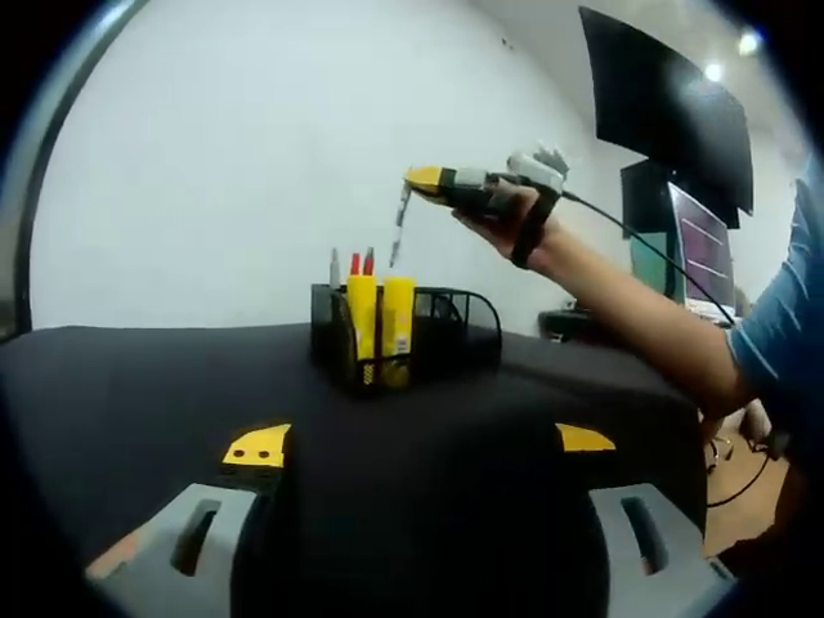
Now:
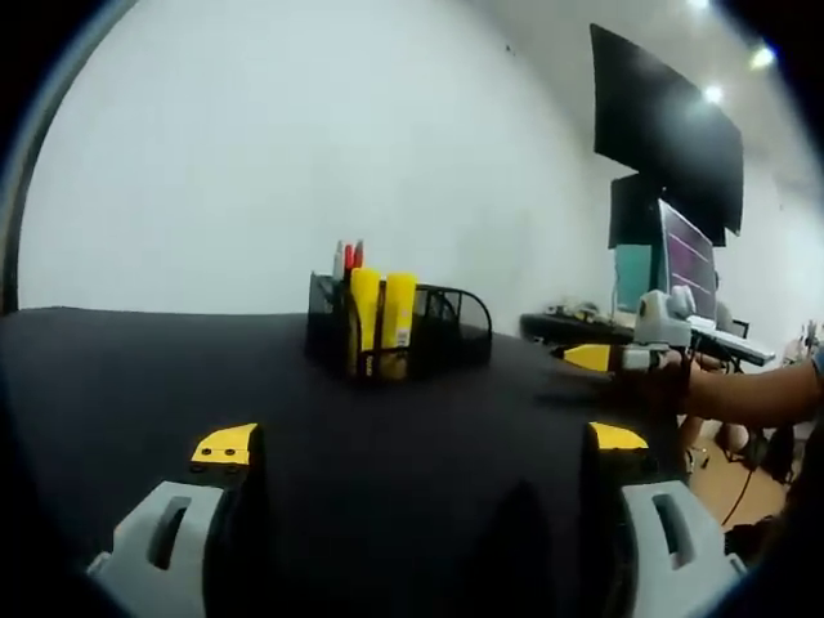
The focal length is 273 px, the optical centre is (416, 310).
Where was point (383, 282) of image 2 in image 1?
[380, 288]
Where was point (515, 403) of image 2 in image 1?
[523, 408]
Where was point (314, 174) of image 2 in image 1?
[316, 183]
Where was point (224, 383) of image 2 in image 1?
[225, 395]
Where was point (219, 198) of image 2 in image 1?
[223, 214]
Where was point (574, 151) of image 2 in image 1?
[581, 142]
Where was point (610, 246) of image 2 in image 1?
[625, 236]
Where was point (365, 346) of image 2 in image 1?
[362, 355]
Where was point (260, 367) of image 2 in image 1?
[263, 379]
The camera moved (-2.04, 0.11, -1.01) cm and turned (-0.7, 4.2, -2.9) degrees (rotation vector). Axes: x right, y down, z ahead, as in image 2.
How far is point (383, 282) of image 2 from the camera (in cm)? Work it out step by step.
Match in image 1: (380, 288)
Lens distortion: small
With the camera's turn undone = (380, 288) rotated by (0.7, -4.2, 2.9) degrees = (361, 282)
Shift in x = 361 - 383 = -22 px
Pixels from centre = 361 - 416 = -55 px
Depth = (focal length * move right - pixels from centre * move ahead) / shift = (273 * (-2.04) - (-55) * (-1.01)) / (-22) = (-556.92 - 55.55) / (-22) = -612.47 / (-22) = 27.8 cm
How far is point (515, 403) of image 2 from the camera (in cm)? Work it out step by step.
Match in image 1: (523, 408)
Lens distortion: too large to triangulate
Depth ~ 24.5 cm
